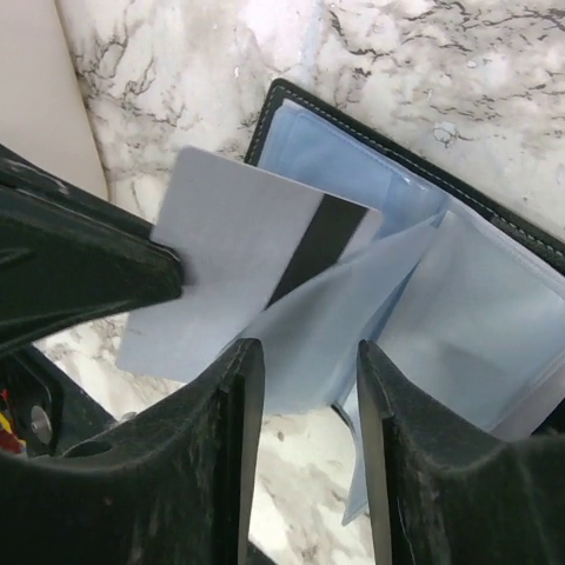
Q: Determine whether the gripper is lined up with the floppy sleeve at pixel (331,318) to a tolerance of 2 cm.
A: Yes
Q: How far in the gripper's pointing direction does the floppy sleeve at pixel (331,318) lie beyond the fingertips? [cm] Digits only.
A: 1.7
